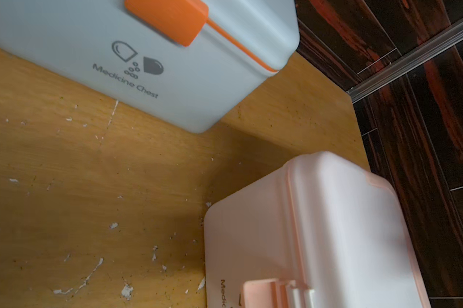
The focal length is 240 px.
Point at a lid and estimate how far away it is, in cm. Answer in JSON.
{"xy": [240, 0], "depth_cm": 16.3}
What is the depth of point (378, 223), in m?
0.20
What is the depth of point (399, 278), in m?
0.19
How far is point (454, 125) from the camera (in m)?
0.60
